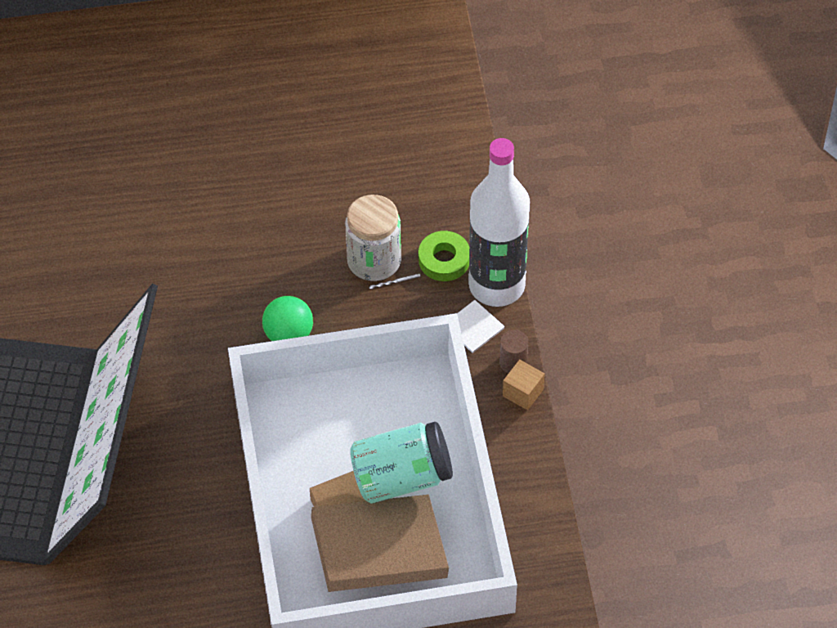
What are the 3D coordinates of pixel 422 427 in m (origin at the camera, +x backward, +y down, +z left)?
(-3.061, 0.140, -0.005)

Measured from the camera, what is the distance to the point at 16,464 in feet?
10.419

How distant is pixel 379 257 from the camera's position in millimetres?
3291

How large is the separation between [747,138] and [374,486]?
1.749m

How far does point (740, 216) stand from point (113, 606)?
1.783 metres

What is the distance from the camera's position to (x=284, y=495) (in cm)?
316.0

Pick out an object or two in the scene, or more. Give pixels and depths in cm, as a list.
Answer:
- box (378, 543): 305.1 cm
- bottle (499, 231): 317.4 cm

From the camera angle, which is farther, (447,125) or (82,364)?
(447,125)

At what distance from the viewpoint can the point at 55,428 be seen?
3205mm

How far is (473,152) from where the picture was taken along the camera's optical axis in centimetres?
346.1

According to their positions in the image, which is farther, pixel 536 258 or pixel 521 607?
pixel 536 258

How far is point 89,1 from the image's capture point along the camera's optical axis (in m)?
3.597

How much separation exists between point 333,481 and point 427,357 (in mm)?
239

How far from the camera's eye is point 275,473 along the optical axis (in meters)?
3.177

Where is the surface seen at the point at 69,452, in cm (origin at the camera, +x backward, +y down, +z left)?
(-318.6, 17.8, 44.9)

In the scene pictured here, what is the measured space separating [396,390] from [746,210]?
1.419 m

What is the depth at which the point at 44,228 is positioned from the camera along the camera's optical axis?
133.63 inches
